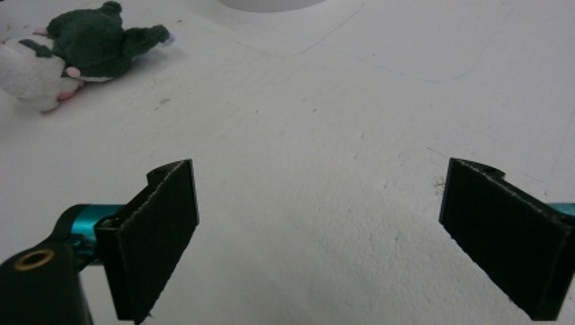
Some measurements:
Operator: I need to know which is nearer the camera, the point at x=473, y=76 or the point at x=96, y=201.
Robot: Going with the point at x=96, y=201.
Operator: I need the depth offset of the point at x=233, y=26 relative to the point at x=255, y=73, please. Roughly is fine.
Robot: 59 millimetres, approximately.
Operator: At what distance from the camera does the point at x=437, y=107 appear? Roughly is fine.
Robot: 212 millimetres from the camera.
